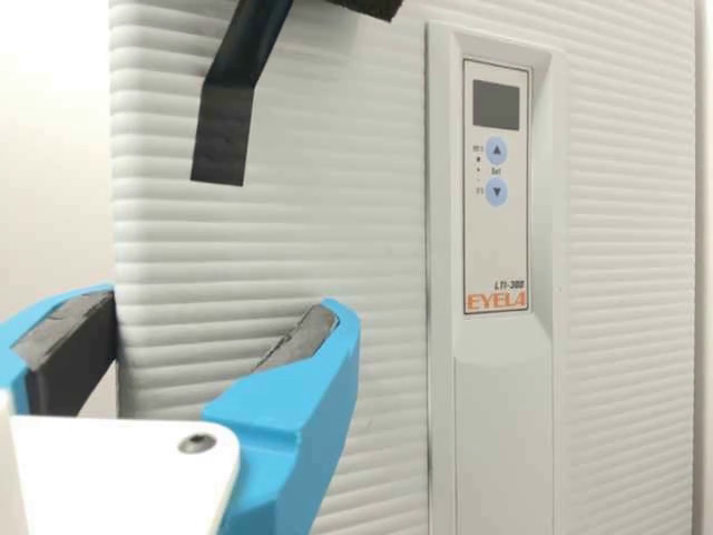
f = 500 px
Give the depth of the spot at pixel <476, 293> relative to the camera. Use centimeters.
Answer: It's roughly 23.4 cm from the lens.
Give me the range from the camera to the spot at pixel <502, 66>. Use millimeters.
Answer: Approximately 235 mm.
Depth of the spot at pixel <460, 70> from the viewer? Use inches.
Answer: It's 8.9 in away.
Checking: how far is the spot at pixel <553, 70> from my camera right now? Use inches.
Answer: That's 9.4 in.
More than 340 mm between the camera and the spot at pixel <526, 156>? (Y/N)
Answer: N
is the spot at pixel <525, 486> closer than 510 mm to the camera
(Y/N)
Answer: Y
